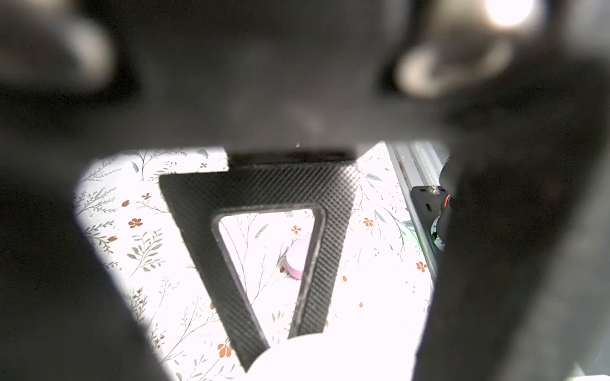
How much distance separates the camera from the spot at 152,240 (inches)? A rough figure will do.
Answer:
16 inches
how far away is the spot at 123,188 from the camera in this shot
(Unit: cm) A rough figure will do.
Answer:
46 centimeters
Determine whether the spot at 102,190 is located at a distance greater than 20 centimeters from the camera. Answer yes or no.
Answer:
Yes
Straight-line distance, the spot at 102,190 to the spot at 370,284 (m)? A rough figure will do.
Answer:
0.39 meters
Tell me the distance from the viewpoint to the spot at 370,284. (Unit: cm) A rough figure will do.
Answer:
37 centimeters
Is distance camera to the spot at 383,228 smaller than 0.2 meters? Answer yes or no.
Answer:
No
